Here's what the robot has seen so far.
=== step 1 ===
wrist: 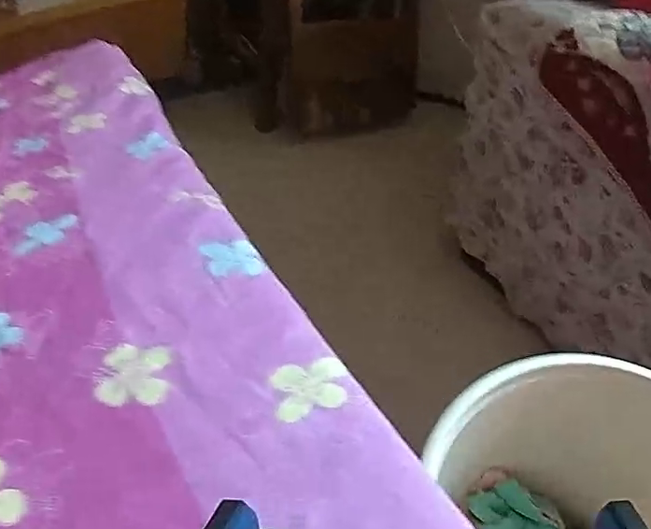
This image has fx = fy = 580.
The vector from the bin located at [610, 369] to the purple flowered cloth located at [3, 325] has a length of 401 mm.
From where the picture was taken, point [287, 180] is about 1279 mm away.
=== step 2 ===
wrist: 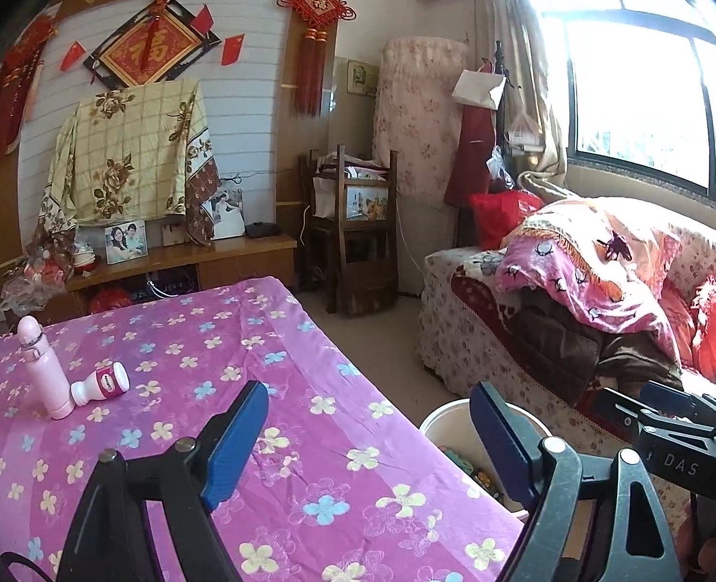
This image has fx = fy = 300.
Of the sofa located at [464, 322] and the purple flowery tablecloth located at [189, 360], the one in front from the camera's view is the purple flowery tablecloth.
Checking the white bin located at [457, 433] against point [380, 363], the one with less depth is the white bin located at [457, 433].
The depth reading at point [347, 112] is 1794 mm.
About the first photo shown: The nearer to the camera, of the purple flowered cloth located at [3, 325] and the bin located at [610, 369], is the purple flowered cloth.
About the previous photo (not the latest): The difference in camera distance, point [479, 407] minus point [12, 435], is 133 mm.
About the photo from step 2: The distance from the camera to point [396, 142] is 1637 mm.
